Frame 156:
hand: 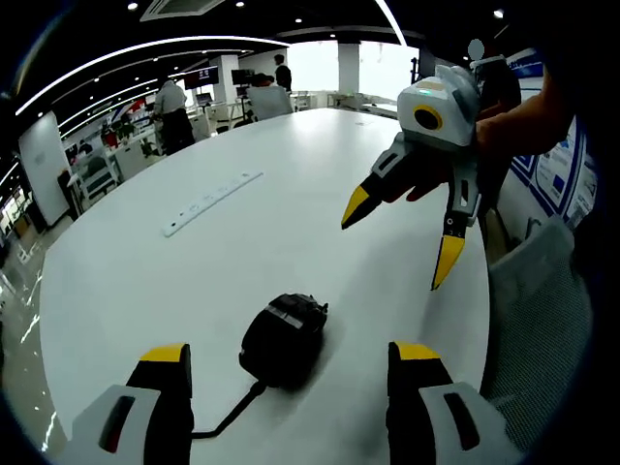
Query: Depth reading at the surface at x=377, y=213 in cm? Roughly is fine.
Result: Somewhere near 38 centimetres.
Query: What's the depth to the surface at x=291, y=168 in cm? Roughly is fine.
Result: Maybe 53 centimetres.
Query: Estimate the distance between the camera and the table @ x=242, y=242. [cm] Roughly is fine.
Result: It's roughly 33 centimetres from the lens.
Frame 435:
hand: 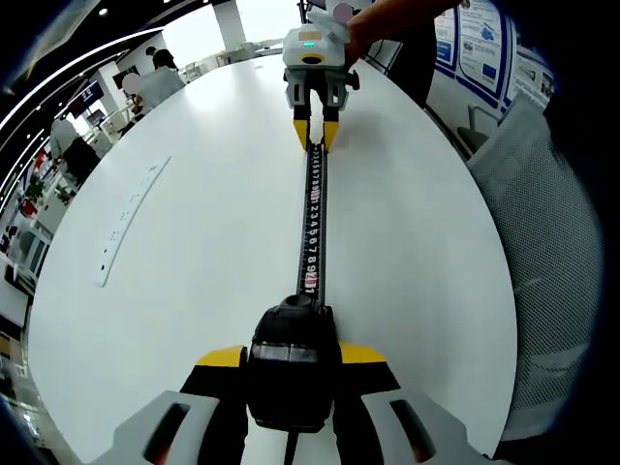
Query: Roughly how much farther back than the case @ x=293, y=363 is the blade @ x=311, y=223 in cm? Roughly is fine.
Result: 14 centimetres farther.
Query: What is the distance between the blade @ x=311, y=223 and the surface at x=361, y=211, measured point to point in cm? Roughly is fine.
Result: It comes to 6 centimetres.
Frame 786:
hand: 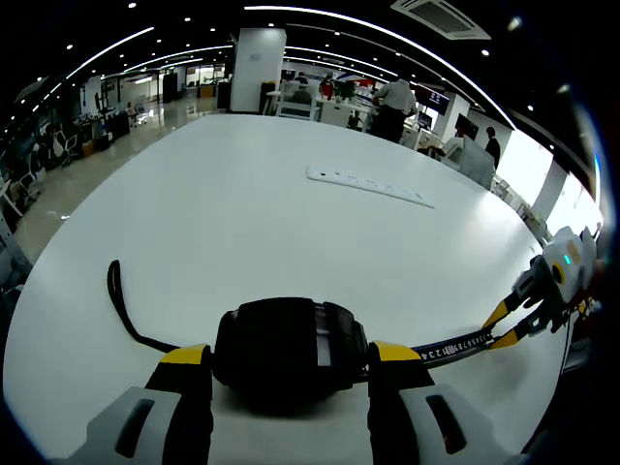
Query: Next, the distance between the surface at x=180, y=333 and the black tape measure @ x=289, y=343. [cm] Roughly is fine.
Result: It comes to 12 centimetres.
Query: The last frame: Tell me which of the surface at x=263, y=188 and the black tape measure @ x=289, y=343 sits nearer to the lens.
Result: Looks like the black tape measure @ x=289, y=343.
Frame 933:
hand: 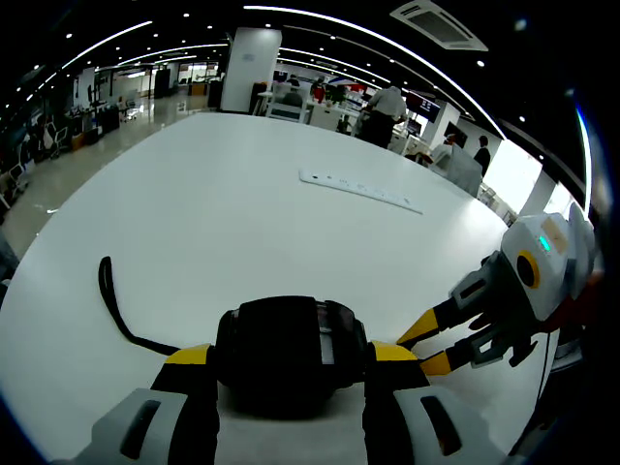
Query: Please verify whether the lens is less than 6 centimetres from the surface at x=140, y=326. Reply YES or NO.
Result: NO
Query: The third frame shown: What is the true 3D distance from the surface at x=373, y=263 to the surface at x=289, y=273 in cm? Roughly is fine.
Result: I'd say 10 centimetres.
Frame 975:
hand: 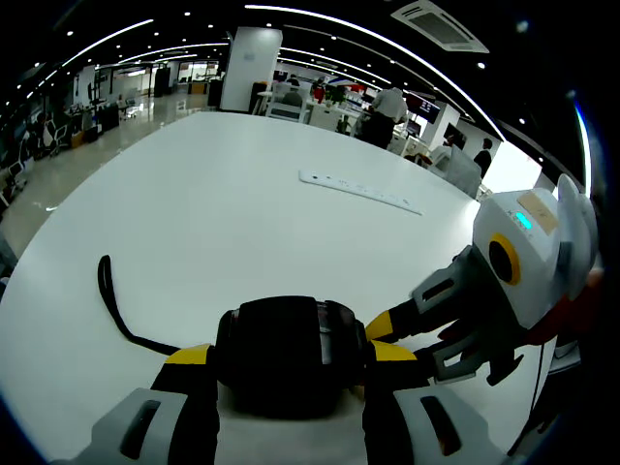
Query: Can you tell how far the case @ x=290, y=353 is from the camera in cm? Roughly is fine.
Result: Estimated at 7 centimetres.
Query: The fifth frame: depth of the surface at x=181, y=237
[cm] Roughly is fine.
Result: Roughly 20 centimetres from the viewpoint.
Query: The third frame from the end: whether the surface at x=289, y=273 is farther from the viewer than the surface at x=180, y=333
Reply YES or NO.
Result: YES
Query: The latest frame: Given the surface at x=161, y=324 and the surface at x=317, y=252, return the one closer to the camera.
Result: The surface at x=161, y=324 is closest.
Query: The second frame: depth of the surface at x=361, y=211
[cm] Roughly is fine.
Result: It's roughly 22 centimetres from the lens.
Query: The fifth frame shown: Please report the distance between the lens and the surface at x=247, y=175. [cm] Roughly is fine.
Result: Its depth is about 33 centimetres.
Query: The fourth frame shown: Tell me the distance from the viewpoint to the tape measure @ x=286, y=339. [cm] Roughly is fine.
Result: Maybe 8 centimetres.
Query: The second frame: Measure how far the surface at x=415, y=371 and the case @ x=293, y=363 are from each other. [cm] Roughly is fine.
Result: It's about 13 centimetres.
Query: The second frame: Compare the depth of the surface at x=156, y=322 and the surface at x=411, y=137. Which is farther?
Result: The surface at x=411, y=137 sits farther back.
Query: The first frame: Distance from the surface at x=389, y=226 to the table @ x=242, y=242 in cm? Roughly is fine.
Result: Close to 26 centimetres.
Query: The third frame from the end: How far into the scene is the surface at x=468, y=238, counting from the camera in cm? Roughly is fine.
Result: Depth: 33 centimetres.
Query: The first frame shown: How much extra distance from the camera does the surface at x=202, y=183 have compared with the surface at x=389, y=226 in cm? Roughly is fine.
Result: Close to 14 centimetres.
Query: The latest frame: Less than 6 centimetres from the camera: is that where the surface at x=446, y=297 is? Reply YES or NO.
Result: NO
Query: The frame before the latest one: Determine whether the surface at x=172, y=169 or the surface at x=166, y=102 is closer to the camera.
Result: The surface at x=172, y=169 is nearer.
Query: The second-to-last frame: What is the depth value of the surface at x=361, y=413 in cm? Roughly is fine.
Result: The surface at x=361, y=413 sits about 12 centimetres away.
